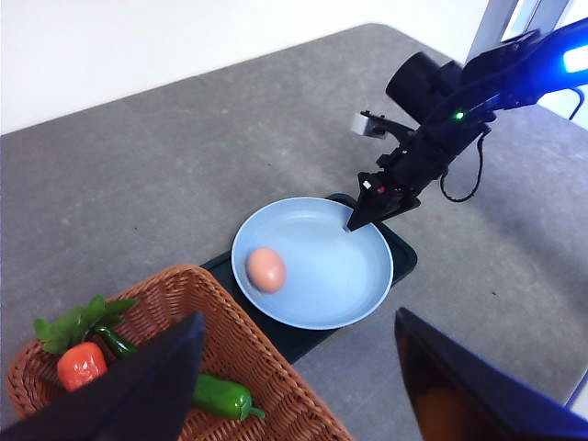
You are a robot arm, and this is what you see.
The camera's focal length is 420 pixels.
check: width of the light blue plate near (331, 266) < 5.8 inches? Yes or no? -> no
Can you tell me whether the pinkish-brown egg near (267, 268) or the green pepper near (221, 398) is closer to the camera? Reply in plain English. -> Of the green pepper near (221, 398) and the pinkish-brown egg near (267, 268), the one nearer the lens is the green pepper.
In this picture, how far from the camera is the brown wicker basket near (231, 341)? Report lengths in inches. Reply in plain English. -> The camera depth at the brown wicker basket near (231, 341) is 16.9 inches.
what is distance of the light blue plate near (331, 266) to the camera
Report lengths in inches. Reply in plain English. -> The light blue plate near (331, 266) lies at roughly 21.8 inches from the camera.
